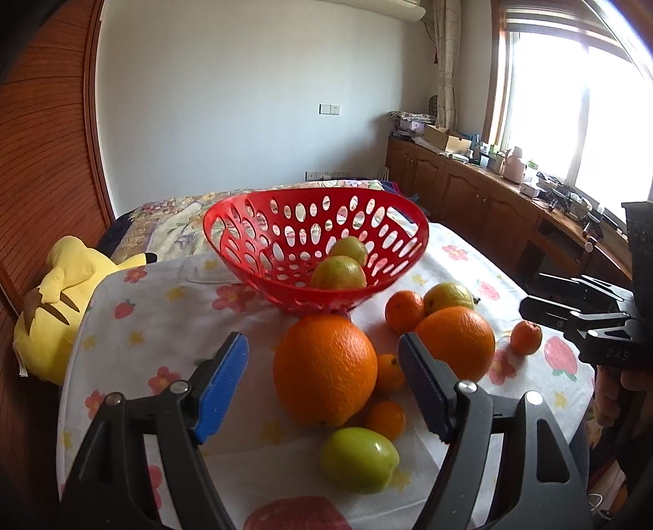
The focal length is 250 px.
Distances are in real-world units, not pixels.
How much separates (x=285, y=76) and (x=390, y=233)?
186.5 centimetres

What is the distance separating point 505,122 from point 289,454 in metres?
2.222

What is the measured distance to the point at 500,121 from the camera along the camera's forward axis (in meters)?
1.302

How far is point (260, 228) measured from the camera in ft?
1.089

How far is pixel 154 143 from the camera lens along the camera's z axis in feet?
4.701

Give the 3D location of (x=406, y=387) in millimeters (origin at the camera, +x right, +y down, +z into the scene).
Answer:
(77, 111, 211)

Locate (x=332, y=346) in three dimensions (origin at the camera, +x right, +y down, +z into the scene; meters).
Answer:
(0.005, 0.049, 0.158)

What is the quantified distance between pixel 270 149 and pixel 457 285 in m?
1.939

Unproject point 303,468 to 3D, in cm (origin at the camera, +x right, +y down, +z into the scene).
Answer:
(-1.6, 15.1, 14.7)

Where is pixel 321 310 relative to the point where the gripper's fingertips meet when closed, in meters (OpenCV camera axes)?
(-0.002, 0.000, 0.087)

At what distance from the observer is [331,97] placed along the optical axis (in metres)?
1.669

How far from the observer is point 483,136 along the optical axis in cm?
142.6

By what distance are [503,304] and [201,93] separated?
2080mm

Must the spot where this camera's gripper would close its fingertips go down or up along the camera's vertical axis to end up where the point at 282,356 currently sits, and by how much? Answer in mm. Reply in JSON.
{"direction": "down", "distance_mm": 25}

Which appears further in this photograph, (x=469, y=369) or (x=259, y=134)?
(x=259, y=134)

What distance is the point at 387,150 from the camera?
2085 mm

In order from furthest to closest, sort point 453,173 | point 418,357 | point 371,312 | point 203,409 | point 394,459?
point 453,173 → point 371,312 → point 394,459 → point 418,357 → point 203,409

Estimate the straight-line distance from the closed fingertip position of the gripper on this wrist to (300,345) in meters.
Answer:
0.037

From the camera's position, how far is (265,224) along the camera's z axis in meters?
0.350

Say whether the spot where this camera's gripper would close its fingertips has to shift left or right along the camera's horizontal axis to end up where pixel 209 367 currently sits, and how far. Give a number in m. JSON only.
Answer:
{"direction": "left", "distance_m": 0.043}

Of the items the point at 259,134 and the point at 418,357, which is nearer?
the point at 418,357

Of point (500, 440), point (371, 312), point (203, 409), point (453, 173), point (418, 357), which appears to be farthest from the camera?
point (453, 173)

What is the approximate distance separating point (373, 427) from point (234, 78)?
6.783 ft

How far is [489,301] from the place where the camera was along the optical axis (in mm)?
313

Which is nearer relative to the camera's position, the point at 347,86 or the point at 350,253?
the point at 350,253

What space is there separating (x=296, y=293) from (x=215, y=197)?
3.985 feet

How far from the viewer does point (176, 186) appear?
1723mm
